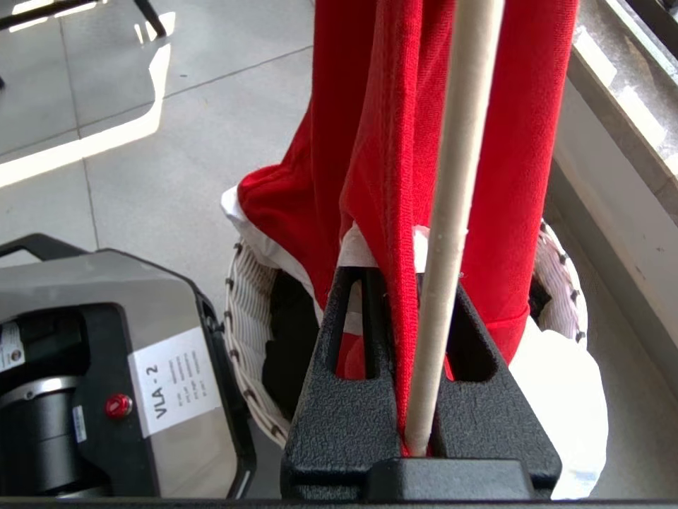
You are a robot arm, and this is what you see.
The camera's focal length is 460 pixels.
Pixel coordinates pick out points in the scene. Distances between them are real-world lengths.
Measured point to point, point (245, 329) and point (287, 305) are 0.06 meters apart.
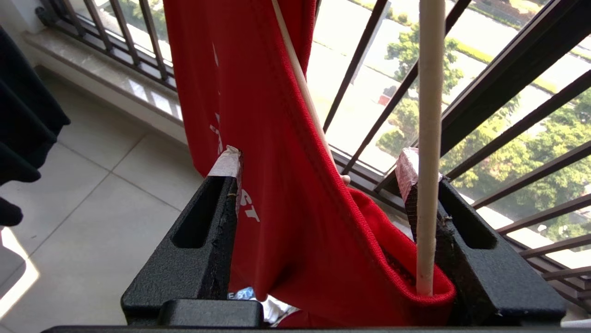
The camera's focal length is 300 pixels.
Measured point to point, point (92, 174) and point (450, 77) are 1.37 meters apart.
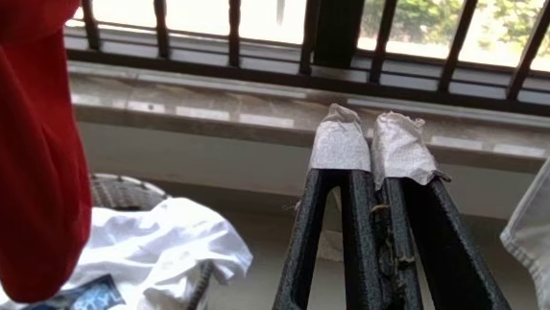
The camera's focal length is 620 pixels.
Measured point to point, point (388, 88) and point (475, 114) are 0.17 meters apart.
